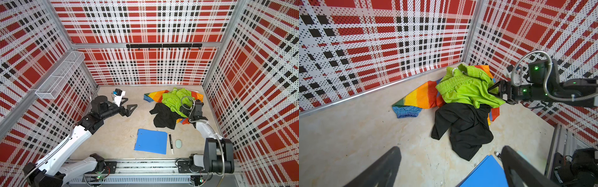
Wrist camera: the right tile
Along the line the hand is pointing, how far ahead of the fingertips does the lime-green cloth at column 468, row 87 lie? 351 mm
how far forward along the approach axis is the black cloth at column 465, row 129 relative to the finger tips 253 mm
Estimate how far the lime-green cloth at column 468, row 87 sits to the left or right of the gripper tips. 88 mm right
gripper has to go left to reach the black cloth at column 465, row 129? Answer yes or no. no
